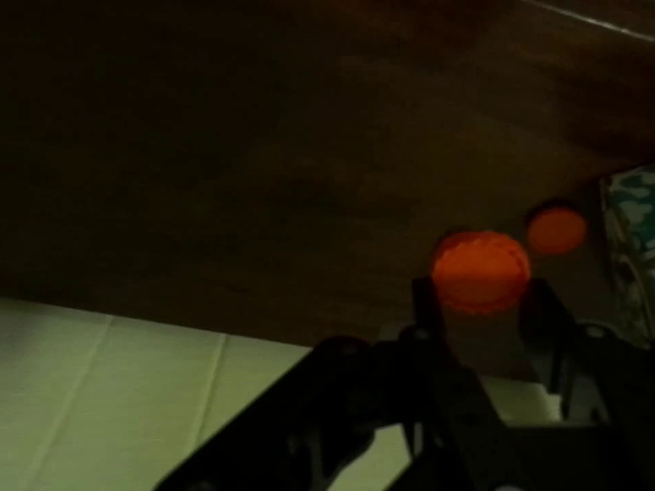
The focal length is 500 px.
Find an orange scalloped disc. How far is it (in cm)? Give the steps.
Location: (482, 260)
Endpoints: (431, 272), (529, 272)
Apparent span = 529 - 431 = 98 px
Actual span ≈ 3.1 cm
Depth = focal length * actual span / apparent span = 500 * 3.1 / 98 = 15.8 cm
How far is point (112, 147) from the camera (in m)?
0.254
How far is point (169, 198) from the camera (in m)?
0.278
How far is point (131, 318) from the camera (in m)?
0.356
